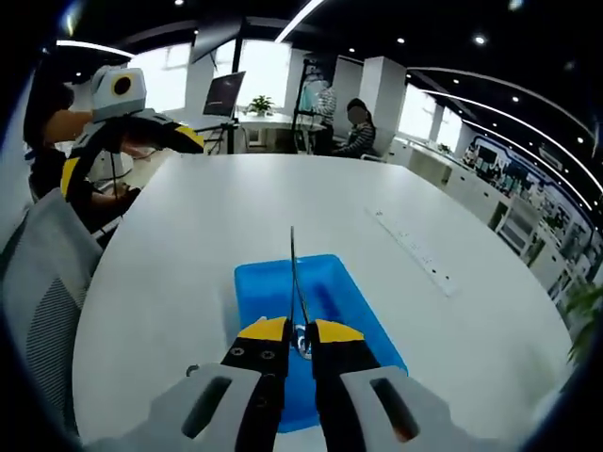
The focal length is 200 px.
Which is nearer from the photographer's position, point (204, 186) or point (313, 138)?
point (204, 186)

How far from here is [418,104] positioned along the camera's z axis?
395.7 centimetres

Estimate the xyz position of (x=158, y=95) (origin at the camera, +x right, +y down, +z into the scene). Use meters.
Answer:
(-3.087, -2.883, 2.666)

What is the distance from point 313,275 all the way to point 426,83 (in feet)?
19.147

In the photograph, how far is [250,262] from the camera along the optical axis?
277 mm

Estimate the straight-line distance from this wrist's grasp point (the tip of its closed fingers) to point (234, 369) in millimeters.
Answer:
77

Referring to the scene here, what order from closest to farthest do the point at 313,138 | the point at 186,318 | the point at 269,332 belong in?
1. the point at 269,332
2. the point at 186,318
3. the point at 313,138

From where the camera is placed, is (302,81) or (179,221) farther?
(302,81)

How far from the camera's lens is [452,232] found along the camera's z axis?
452 mm

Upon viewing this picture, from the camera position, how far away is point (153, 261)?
23.8cm

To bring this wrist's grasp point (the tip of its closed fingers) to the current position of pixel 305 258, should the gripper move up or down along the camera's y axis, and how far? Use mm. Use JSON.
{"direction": "up", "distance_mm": 29}

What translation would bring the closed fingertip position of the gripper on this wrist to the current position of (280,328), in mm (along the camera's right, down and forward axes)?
(-16, -11, -32)

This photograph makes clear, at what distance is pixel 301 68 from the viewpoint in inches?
129.13

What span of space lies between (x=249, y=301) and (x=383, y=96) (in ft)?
14.592

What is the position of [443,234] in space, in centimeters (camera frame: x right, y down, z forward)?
(37.1, 1.1, 43.1)

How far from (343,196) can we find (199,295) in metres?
0.412

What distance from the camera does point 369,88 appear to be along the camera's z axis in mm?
3267

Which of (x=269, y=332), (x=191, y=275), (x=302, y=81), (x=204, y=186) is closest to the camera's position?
(x=269, y=332)

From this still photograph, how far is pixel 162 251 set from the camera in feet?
0.847

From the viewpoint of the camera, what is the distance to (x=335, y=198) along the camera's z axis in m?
0.492

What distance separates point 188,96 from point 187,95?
54mm

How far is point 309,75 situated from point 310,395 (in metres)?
2.153

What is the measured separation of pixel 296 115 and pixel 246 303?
1879 millimetres

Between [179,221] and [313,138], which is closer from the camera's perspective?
[179,221]

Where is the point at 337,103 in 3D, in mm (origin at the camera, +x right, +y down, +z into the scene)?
(804, -2909, 3850)

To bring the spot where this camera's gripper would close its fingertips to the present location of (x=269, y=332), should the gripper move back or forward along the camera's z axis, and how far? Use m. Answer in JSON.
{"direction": "back", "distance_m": 0.038}

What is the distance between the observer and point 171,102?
2.884 m
